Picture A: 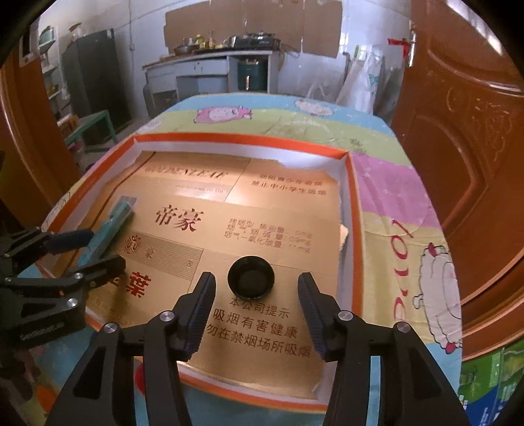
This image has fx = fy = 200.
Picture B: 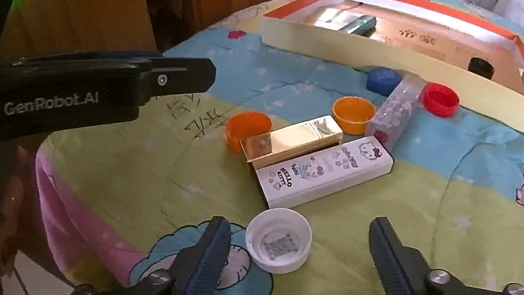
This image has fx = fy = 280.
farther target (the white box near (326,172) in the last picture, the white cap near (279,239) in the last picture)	The white box.
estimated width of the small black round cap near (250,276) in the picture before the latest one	31 millimetres.
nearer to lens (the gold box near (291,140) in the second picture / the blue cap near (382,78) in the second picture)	The gold box.
